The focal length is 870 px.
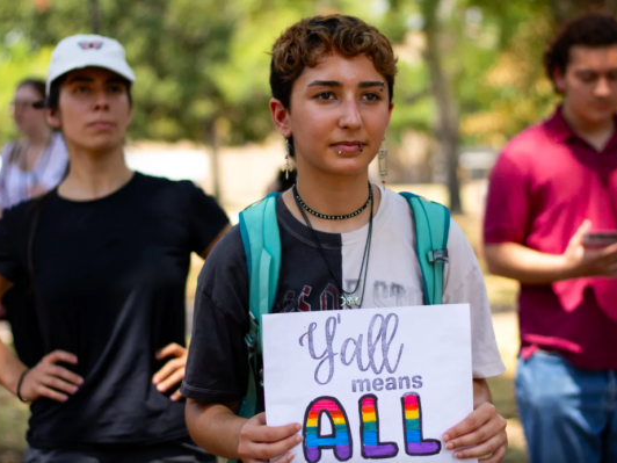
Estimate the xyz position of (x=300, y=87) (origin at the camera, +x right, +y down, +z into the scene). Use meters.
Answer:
(-0.02, -0.38, 2.30)

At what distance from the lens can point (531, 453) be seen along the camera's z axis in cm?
373

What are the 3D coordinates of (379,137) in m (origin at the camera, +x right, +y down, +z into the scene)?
(0.19, -0.25, 2.32)

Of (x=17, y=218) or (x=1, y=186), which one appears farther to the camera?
(x=1, y=186)

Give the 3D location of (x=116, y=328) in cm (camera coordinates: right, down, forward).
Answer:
(-68, 34, 309)

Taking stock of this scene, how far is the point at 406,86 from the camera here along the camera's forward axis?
4061cm

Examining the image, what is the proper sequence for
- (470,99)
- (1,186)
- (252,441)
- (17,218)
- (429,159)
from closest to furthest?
(252,441), (17,218), (1,186), (470,99), (429,159)

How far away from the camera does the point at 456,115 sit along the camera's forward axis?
34.9m

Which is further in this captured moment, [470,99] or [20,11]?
[470,99]

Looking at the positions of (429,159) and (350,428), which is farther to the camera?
(429,159)

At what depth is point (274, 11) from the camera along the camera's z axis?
110ft

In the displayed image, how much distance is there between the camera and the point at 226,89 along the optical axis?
35.8 m

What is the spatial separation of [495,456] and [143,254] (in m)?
1.51

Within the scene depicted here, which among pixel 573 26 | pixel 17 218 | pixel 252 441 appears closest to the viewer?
pixel 252 441

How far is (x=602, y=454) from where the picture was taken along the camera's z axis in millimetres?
3715

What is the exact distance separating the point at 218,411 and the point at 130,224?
1134 millimetres

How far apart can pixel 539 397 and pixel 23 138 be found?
4.47 metres

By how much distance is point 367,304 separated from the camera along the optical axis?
2293mm

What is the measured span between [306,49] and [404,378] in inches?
34.8

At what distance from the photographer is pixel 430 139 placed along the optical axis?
2418 inches

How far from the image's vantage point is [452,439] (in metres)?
2.17

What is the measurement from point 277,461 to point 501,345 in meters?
7.34

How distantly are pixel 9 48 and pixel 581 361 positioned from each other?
3230cm
